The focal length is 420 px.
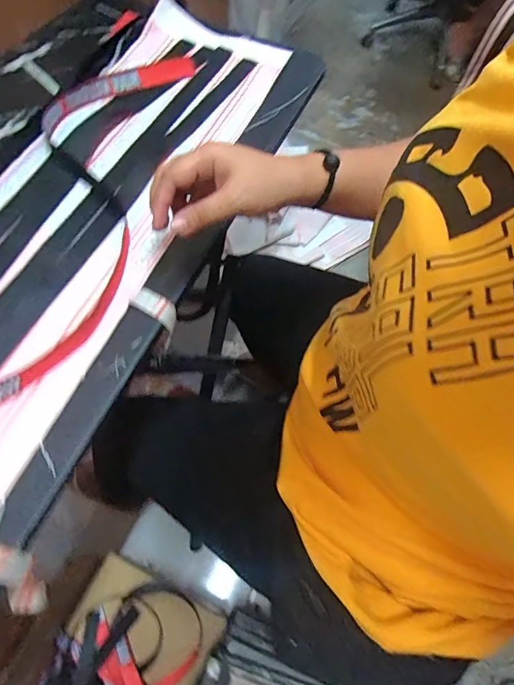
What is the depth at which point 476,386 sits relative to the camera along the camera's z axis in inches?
6.48

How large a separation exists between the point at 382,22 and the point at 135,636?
2516mm

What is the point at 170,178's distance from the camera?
0.339 m

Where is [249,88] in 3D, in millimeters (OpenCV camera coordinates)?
(-10, -349, 565)

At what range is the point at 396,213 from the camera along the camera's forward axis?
0.250 metres

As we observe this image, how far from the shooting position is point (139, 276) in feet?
1.355

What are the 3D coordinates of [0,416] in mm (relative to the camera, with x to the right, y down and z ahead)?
(-208, 60, 343)

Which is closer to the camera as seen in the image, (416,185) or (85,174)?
(416,185)

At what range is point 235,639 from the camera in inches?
25.86

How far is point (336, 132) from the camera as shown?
1.650m

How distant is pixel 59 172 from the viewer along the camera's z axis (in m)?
0.474

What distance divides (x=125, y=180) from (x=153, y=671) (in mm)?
738

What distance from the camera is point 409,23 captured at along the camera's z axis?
72.79 inches

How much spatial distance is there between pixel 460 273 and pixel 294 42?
228.4 cm

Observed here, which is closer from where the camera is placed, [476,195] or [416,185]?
[476,195]

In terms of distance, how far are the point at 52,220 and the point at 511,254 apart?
0.423m

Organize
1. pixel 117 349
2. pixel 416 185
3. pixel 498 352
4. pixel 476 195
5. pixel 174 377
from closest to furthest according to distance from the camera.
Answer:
pixel 498 352 → pixel 476 195 → pixel 416 185 → pixel 117 349 → pixel 174 377

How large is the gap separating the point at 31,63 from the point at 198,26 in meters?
0.242

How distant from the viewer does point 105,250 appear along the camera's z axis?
42.3cm

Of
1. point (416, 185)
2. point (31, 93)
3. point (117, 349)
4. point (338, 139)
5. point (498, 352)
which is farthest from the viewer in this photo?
point (338, 139)

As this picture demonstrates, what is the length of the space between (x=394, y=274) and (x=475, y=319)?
0.192 ft

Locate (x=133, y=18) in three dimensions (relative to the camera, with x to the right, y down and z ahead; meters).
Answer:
(-0.185, -0.489, 0.622)

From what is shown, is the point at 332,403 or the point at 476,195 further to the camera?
the point at 332,403
